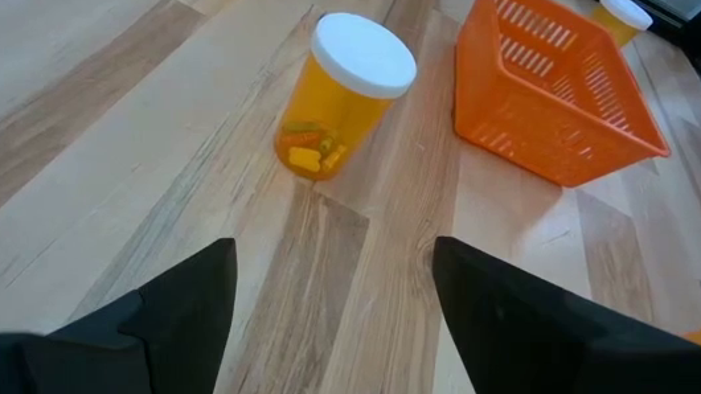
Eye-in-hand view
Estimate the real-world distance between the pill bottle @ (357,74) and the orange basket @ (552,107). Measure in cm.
13.9 cm

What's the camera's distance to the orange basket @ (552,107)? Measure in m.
0.235 m

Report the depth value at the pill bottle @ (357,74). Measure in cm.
16.0 cm

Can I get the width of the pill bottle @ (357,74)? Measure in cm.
3.9 cm

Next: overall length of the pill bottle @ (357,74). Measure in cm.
7.6 cm

